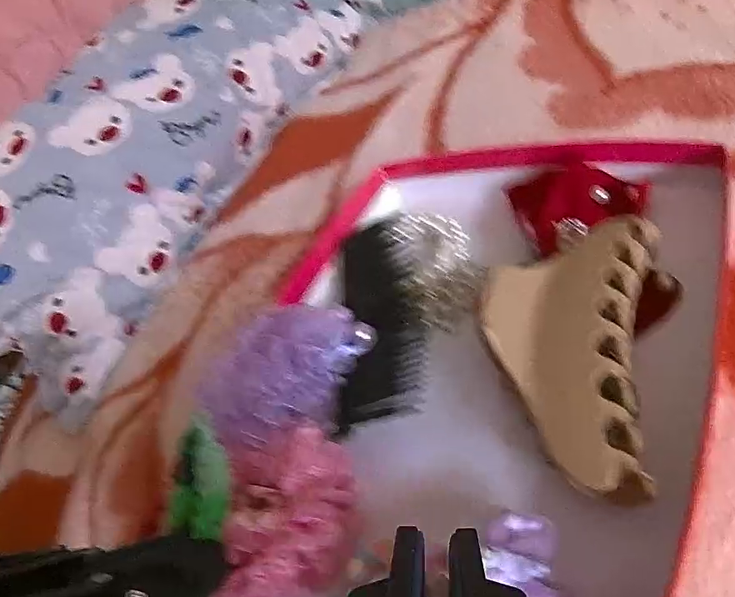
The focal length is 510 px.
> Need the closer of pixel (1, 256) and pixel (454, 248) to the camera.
Pixel (454, 248)
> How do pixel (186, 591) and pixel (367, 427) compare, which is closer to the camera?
Pixel (186, 591)
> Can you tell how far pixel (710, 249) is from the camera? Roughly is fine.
7 in
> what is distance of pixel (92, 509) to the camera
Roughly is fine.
11 in
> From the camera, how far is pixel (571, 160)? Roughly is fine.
10 in
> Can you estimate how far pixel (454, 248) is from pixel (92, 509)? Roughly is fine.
11 in
